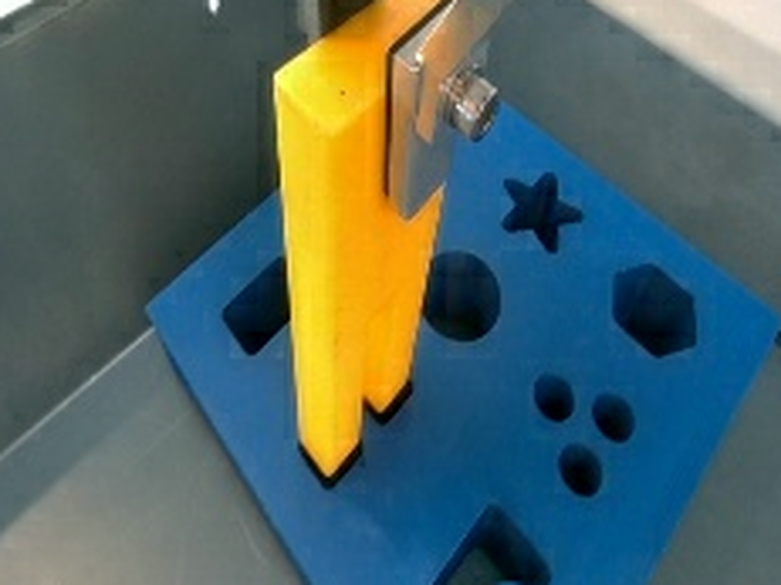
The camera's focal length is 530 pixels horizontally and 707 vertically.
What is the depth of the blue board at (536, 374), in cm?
24.9
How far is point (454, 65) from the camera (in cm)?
11.2
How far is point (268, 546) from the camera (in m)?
0.264
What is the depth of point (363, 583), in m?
0.209
